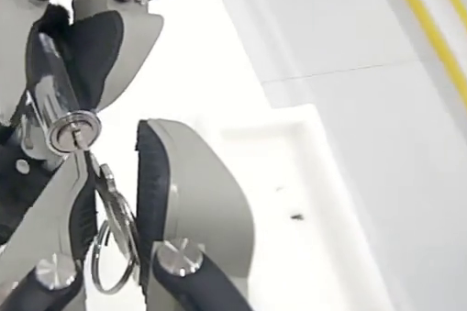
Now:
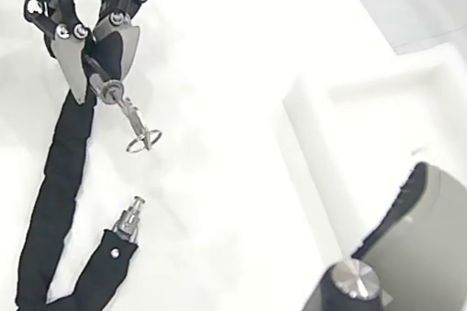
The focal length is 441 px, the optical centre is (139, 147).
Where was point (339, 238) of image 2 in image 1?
hidden
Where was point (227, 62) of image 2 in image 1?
[137, 93]
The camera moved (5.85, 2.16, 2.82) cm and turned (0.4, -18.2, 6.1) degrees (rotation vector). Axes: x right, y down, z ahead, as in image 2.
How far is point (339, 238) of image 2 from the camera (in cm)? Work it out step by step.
Same point in image 1: hidden, so can't triangulate
Estimated depth ≈ 38.4 cm
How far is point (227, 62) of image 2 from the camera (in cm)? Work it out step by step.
Same point in image 1: (137, 93)
Lens distortion: small
With the camera's turn undone = (137, 93) rotated by (-0.4, 18.2, -6.1) degrees = (275, 86)
Disparity in x = 275 - 227 = 48 px
Pixels from centre = 275 - 139 = 136 px
Depth = (focal length · move right - pixels from centre · move ahead) / disparity = (441 · 5.85 - 136 · 2.82) / 48 = (2579.85 - 383.52) / 48 = 2196.33 / 48 = 45.8 cm
